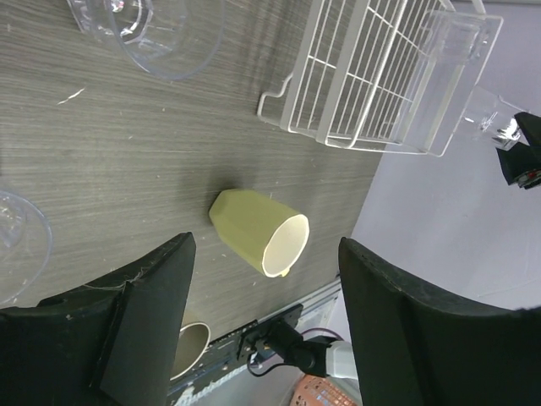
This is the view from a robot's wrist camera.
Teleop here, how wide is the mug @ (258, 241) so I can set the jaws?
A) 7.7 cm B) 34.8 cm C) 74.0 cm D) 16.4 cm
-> A
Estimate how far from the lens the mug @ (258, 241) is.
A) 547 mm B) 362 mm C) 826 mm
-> B
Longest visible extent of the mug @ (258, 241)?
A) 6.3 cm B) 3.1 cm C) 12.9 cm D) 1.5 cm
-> C
